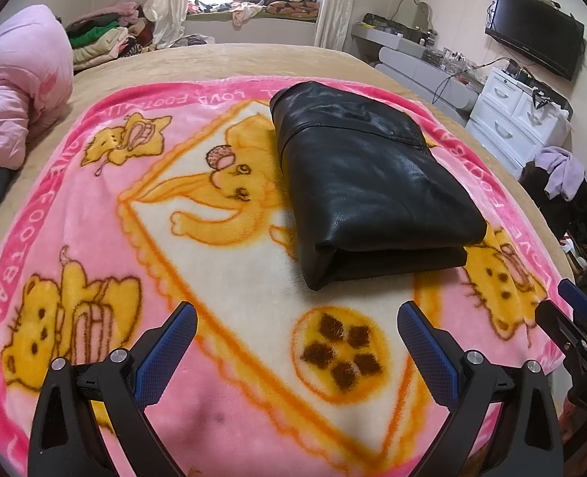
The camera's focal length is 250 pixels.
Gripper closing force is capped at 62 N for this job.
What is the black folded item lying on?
It is lying on a pink and yellow cartoon-patterned sheet.
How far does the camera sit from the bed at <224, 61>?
Somewhere near 800 millimeters.
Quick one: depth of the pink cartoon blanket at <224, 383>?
Roughly 161 millimeters from the viewpoint.
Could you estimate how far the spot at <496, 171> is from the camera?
Around 499 millimeters.
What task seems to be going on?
Folding a black garment
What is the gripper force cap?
62 N
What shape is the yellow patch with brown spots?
It is roughly round.
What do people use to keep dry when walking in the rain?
An umbrella or raincoat
